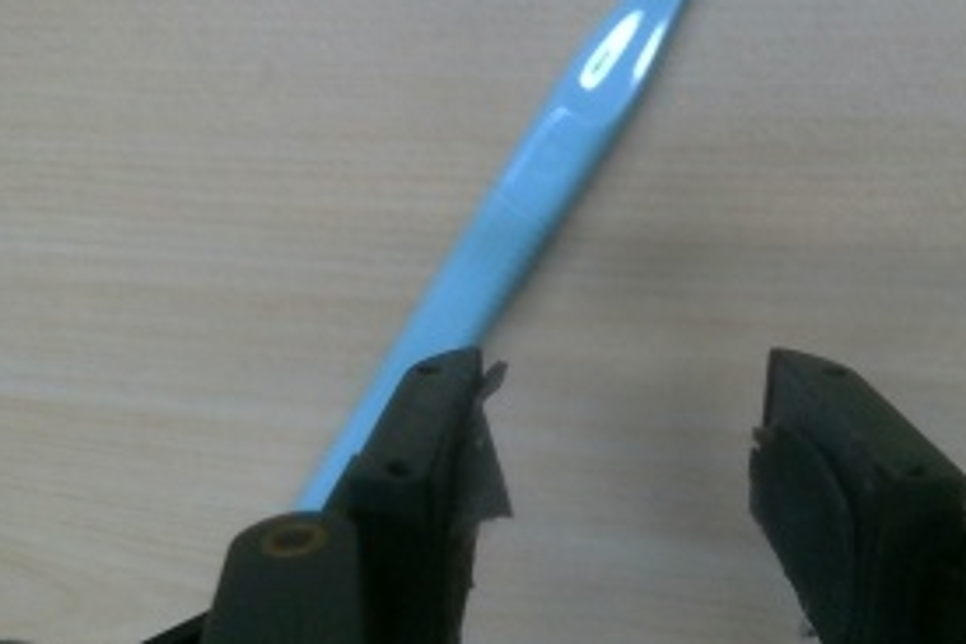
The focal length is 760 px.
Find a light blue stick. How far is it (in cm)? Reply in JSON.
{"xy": [586, 113], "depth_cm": 12.2}
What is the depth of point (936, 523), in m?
0.065
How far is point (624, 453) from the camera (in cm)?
14.3
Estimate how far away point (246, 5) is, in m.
0.129
